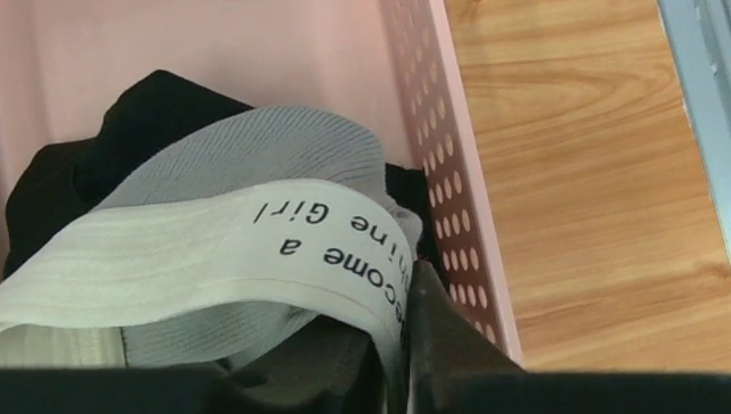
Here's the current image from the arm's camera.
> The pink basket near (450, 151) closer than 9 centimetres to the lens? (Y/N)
N
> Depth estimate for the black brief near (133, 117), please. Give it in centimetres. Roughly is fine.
around 26 centimetres
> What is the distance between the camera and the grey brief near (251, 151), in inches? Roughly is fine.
around 7 inches
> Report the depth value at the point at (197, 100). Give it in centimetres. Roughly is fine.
around 27 centimetres
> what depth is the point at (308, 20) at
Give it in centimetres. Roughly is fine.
around 29 centimetres
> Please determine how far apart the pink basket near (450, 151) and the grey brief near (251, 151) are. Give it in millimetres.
around 82 millimetres
